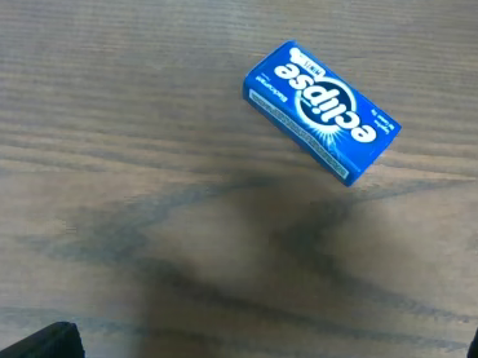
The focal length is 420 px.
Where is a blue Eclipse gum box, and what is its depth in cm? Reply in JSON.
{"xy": [315, 107], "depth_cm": 20.9}
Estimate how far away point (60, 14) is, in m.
0.246
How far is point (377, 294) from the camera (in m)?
0.202
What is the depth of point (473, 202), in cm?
22.3
